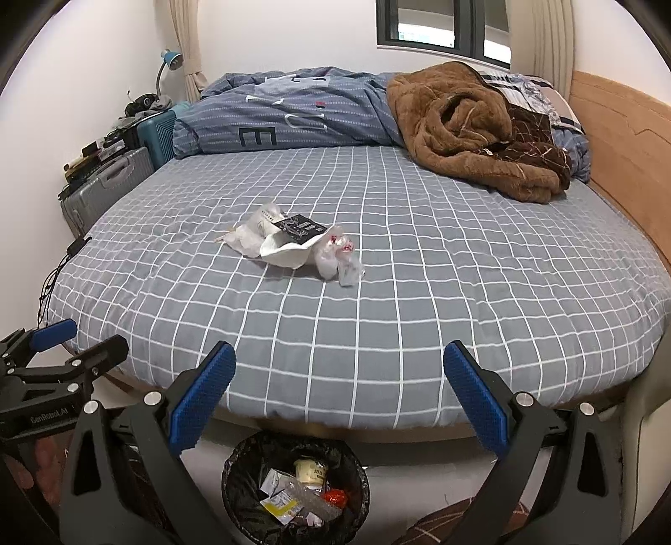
1. i need the depth for the spot at (x=323, y=376)
[a] 147 millimetres [b] 264 millimetres
b
2. From the camera's viewpoint, is the spot at (x=340, y=211) closer in than the spot at (x=181, y=367)?
[a] No [b] Yes
a
3. Work out how far the spot at (x=330, y=66) is from the camera's viewpoint.
[a] 482 millimetres [b] 1932 millimetres [c] 3868 millimetres [d] 965 millimetres
d
4. the depth at the spot at (x=196, y=203)?
[a] 338 millimetres [b] 570 millimetres
b
5. dist the spot at (x=340, y=211) to the spot at (x=330, y=66)?
[a] 534 millimetres [b] 284 millimetres [c] 1003 millimetres
c
6. Distance of the spot at (x=555, y=232) from the lens?
[a] 841 millimetres [b] 452 millimetres [c] 244 millimetres
b
